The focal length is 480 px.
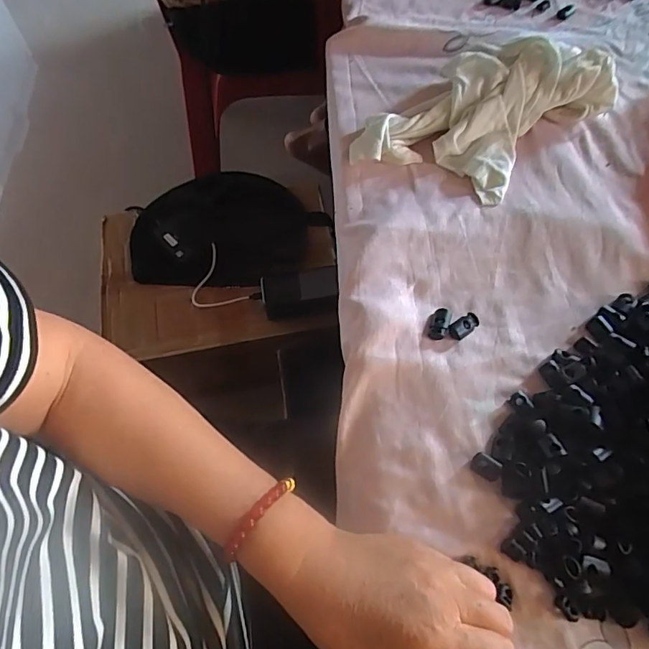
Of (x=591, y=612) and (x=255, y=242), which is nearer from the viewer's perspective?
(x=591, y=612)

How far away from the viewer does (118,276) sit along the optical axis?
76.4 cm

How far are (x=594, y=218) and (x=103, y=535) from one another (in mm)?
459

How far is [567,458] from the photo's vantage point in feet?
1.113

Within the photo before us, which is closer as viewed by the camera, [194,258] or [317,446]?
[317,446]

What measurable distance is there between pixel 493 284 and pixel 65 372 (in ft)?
1.109

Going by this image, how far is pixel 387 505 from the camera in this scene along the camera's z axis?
1.146 feet

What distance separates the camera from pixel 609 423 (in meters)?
0.341

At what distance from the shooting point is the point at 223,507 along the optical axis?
29.2cm

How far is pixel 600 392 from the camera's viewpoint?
35.6 cm

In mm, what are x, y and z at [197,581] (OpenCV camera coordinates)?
(-84, 171, 321)

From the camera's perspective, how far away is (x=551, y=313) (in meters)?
0.411

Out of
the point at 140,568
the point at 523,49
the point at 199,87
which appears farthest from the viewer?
the point at 199,87

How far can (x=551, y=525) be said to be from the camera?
0.327 m

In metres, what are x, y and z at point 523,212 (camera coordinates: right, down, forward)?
(0.182, -0.103, 0.443)

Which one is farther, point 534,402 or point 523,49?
point 523,49

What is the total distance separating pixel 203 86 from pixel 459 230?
1.952ft

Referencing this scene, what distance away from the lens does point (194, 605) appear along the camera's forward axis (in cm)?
31.4

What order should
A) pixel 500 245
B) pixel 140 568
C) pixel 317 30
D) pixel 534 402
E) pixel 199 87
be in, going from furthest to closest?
1. pixel 199 87
2. pixel 317 30
3. pixel 500 245
4. pixel 534 402
5. pixel 140 568

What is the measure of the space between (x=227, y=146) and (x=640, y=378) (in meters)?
1.101

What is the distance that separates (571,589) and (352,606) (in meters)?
0.150

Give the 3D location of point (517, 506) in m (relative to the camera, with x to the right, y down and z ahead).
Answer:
(0.137, 0.129, 0.343)

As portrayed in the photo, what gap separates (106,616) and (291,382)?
0.554m
